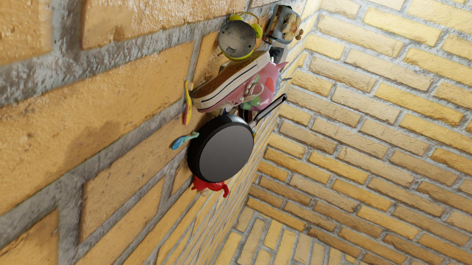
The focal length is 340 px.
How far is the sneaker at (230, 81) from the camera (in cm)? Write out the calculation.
Edge pixels: (198, 111), (269, 55)
True size across the view: about 20.9 cm
Size in pixels = sqrt((269 - 198)^2 + (111 - 55)^2) = 90 px
Depth = focal length * true size / size in pixels = 340 * 20.9 / 90 = 79.0 cm
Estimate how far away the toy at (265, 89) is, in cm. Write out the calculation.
Edge pixels: (286, 62), (247, 110)
True size across the view: about 19.7 cm
Size in pixels = sqrt((286 - 247)^2 + (110 - 62)^2) = 62 px
Depth = focal length * true size / size in pixels = 340 * 19.7 / 62 = 108.0 cm
